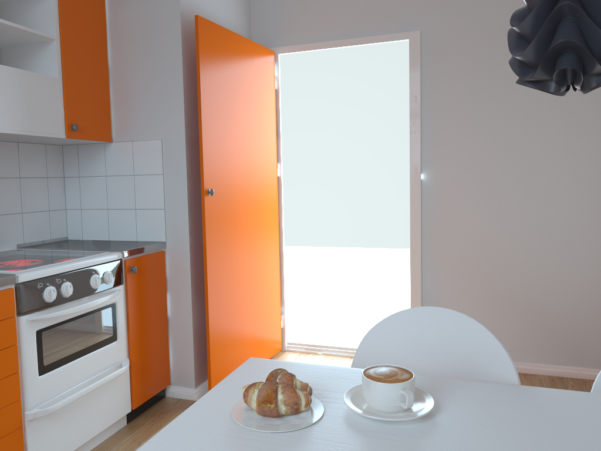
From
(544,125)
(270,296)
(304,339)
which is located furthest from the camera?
(304,339)

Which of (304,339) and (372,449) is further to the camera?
(304,339)

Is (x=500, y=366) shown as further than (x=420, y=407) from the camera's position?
Yes

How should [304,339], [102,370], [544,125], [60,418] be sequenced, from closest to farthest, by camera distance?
[60,418]
[102,370]
[544,125]
[304,339]

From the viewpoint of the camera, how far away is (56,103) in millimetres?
2513

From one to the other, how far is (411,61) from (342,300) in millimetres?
6920

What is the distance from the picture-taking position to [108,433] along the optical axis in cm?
244

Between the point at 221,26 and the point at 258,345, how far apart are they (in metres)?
1.90

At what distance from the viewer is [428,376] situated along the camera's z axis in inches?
42.5

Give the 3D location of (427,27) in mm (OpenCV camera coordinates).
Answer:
(861, -1162, 3142)

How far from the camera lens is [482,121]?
3078 mm

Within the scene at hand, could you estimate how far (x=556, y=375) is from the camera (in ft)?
9.96

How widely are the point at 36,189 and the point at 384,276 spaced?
32.4 feet

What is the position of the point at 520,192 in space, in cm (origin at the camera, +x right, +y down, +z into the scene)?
(138, -16, 304)

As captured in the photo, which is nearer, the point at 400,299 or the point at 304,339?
the point at 304,339

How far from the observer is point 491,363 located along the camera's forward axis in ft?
3.72

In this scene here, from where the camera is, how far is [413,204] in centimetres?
322

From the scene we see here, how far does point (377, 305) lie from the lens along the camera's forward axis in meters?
9.25

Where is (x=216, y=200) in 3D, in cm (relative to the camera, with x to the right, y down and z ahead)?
(-37, -10, 281)

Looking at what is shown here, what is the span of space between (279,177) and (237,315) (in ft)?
3.29

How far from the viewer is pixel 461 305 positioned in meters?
3.21

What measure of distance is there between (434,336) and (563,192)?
7.07ft

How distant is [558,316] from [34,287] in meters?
2.77
